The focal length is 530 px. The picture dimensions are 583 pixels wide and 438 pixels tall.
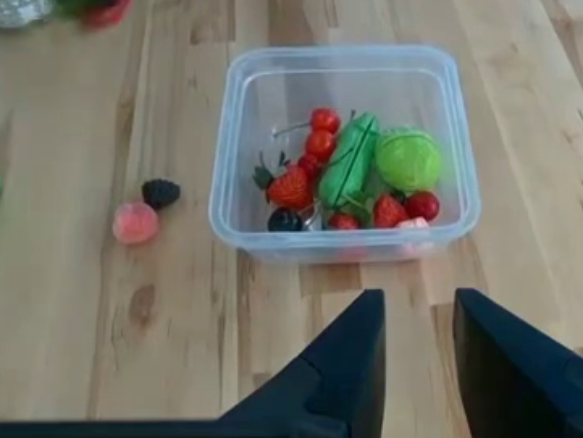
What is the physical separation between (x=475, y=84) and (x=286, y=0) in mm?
217

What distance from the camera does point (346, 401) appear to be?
0.202ft

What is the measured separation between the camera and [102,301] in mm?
389

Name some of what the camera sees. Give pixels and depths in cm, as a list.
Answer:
- tupperware (339, 147): 39.3 cm

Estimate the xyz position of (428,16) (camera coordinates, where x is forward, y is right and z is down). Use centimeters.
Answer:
(50.9, 13.8, -20.3)

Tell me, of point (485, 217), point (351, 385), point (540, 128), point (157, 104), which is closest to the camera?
point (351, 385)

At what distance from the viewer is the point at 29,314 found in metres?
0.39

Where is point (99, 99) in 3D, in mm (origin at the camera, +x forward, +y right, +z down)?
(496, -167, -106)

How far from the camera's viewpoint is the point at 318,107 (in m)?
0.43

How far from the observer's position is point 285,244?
326 mm

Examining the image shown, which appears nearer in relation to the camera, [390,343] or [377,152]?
[390,343]

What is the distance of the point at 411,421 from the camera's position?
315 millimetres

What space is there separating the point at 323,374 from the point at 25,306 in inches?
14.87

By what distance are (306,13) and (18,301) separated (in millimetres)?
359

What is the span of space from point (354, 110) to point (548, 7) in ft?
0.82

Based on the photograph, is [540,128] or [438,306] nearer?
[438,306]

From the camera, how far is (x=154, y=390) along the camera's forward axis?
13.80 inches

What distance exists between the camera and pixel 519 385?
6.5cm
